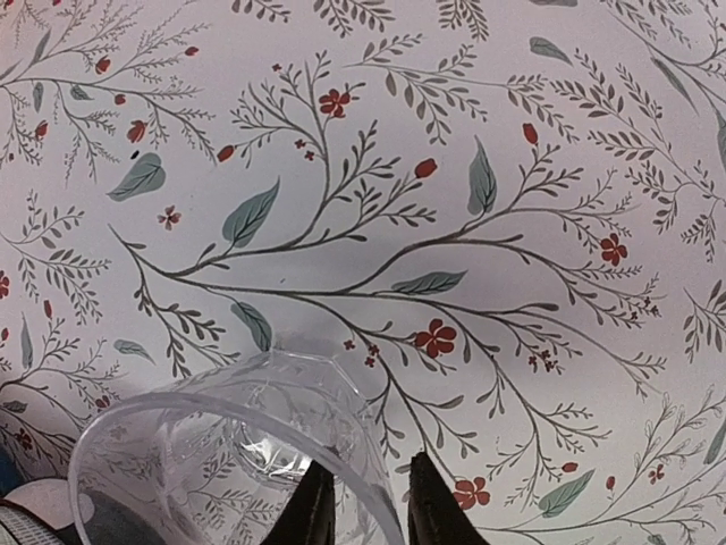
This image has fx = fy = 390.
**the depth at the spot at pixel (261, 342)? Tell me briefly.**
Maybe 153 mm.

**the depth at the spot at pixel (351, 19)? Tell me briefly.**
Maybe 152 mm.

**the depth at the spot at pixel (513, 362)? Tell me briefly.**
Maybe 150 mm.

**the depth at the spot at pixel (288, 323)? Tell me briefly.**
Maybe 153 mm.

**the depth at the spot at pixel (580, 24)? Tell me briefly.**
Maybe 149 mm.

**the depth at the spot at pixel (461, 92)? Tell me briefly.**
Maybe 151 mm.

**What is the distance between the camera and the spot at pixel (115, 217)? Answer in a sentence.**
It's roughly 155 mm from the lens.

